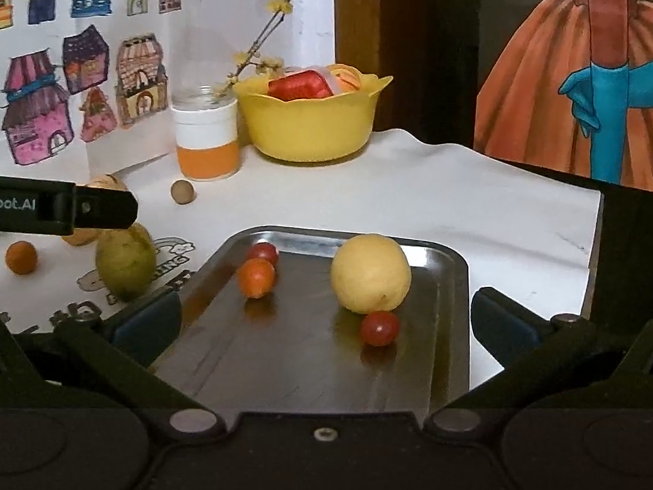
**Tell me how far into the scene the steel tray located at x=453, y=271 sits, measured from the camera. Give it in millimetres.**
340 mm

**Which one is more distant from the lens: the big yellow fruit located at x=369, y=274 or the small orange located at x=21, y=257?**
the small orange

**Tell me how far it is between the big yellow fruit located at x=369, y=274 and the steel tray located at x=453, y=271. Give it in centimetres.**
8.8 cm

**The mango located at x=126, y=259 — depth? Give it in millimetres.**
312 mm

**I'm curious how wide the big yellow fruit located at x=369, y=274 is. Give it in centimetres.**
5.6 cm

